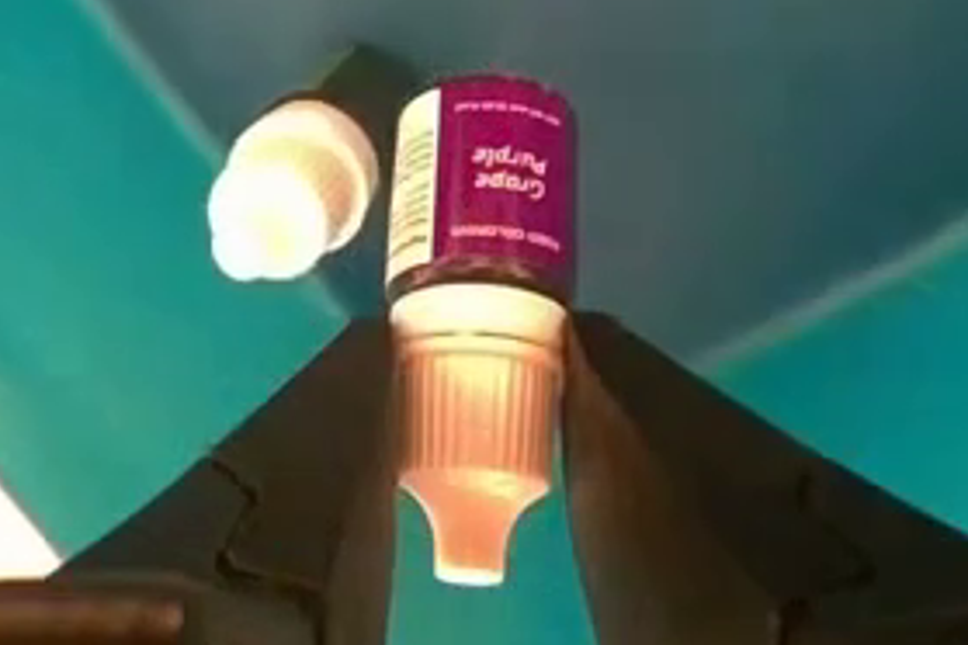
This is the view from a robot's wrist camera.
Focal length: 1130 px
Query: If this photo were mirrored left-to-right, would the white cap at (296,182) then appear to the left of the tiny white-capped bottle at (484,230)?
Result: no
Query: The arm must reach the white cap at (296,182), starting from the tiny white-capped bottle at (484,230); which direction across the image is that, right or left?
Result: left
